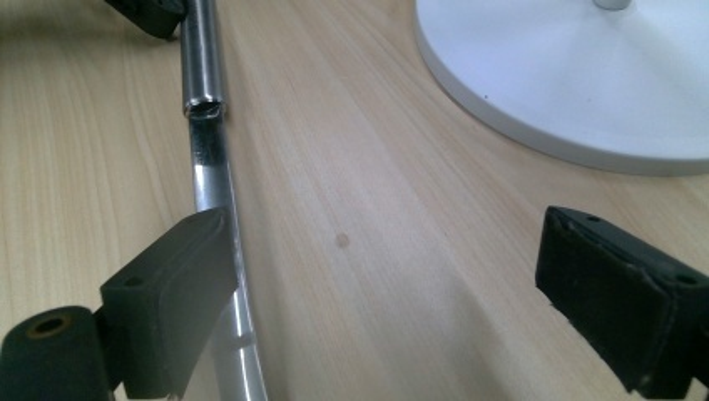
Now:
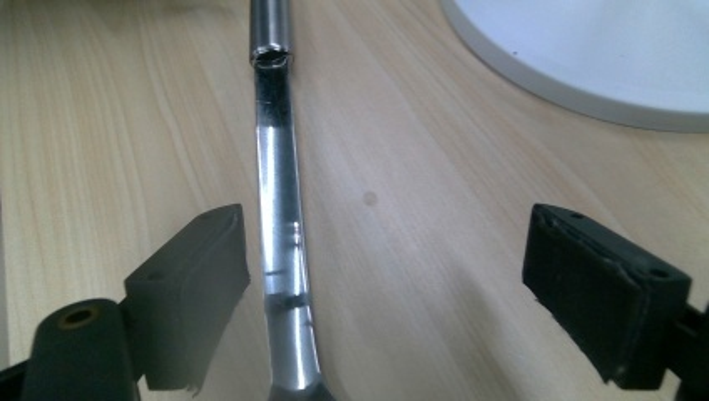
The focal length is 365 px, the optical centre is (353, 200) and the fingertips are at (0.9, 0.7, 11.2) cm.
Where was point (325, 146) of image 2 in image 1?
[299, 186]
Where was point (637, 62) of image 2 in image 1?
[605, 107]
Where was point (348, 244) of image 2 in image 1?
[319, 287]
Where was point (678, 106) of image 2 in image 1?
[642, 151]
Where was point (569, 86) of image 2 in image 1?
[538, 129]
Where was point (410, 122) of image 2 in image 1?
[384, 163]
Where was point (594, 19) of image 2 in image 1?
[563, 63]
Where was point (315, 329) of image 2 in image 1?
[263, 367]
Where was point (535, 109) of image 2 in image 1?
[507, 151]
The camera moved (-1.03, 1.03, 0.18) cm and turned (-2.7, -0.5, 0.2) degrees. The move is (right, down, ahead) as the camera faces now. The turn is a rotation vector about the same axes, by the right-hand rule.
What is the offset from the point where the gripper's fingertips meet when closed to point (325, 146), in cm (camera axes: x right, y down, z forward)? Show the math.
Match in image 1: (299, 186)
Lens distortion: small
With the camera's turn undone = (299, 186) rotated by (2.7, 0.5, -0.2) degrees = (302, 169)
Disparity in x = 302 - 325 = -23 px
Pixels from centre = 302 - 353 = -51 px
Depth = (focal length * move right - pixels from centre * move ahead) / disparity = (365 * (-1.03) - (-51) * 0.18) / (-23) = (-375.95 - (-9.18)) / (-23) = -366.77 / (-23) = 15.9 cm
Right of the camera = (x - centre x) * depth / focal length = (325 - 353) * 15.9 / 365 = -1.2 cm
Down from the camera = (y - centre y) * depth / focal length = (146 - 200) * 15.9 / 365 = -2.4 cm
Offset = (right, down, depth) - fingertips = (-1.2, -2.4, 15.9) - (0.9, 0.7, 11.2) = (-2.1, -3.1, 4.7) cm
Would closing now pinch that exact spot? no
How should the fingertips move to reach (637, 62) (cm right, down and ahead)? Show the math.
Match in image 1: (605, 107)
Lens distortion: small
With the camera's turn undone = (605, 107) rotated by (2.7, 0.5, -0.2) degrees = (613, 87)
Disparity in y = 87 - 62 = 25 px
Pixels from centre = 87 - 200 = -113 px
Depth = (focal length * move down - pixels from centre * move ahead) / disparity = (365 * 1.03 - (-113) * 0.18) / 25 = (375.95 - (-20.34)) / 25 = 396.29 / 25 = 15.9 cm
Right of the camera = (x - centre x) * depth / focal length = (637 - 353) * 15.9 / 365 = 12.4 cm
Down from the camera = (y - centre y) * depth / focal length = (62 - 200) * 15.9 / 365 = -6.0 cm
Offset = (right, down, depth) - fingertips = (12.4, -6.0, 15.9) - (0.9, 0.7, 11.2) = (11.5, -6.7, 4.7) cm
Would closing now pinch that exact spot? no
